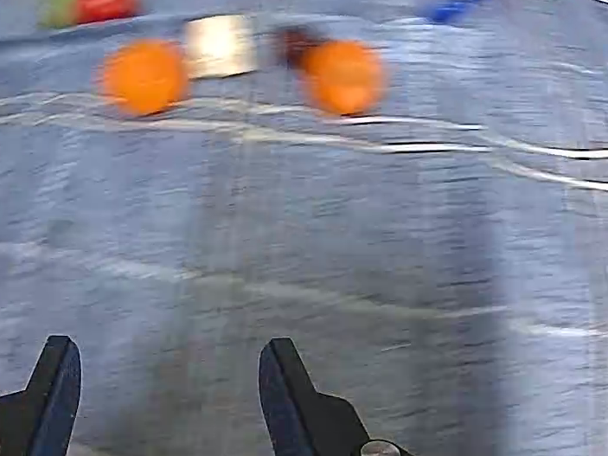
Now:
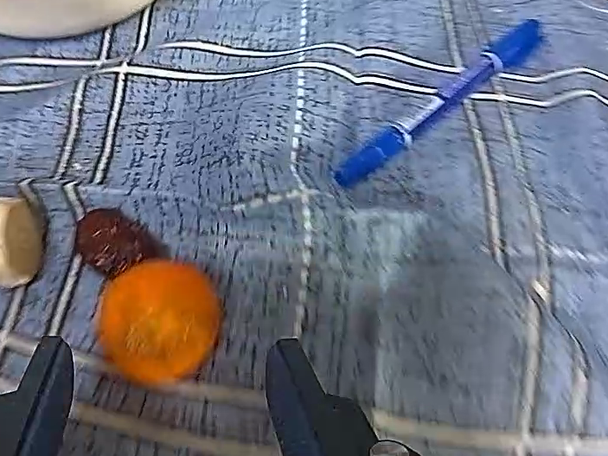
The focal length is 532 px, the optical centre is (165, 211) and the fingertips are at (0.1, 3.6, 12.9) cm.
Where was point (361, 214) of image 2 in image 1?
[448, 29]
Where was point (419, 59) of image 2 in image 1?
out of view
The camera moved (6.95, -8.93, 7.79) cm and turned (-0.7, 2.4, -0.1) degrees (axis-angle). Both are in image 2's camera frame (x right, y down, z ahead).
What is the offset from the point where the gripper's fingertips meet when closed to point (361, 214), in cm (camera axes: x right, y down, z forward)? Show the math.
In image 1: (448, 29)
Lens distortion: too large to triangulate
Depth: about 14.3 cm
Right of the camera: about 5.5 cm
Down from the camera: about 0.1 cm
From the fingertips = (right, down, depth) - fingertips = (5.5, 0.1, 14.3) - (0.1, 3.6, 12.9) = (5.4, -3.5, 1.4) cm
Between the fingers? no
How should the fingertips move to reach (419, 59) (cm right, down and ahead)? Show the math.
In image 1: out of view, so can't triangulate
Depth: about 19.1 cm
Right of the camera: about 10.3 cm
Down from the camera: about -6.1 cm
From the fingertips = (right, down, depth) - fingertips = (10.3, -6.1, 19.1) - (0.1, 3.6, 12.9) = (10.2, -9.7, 6.2) cm
Between the fingers? no
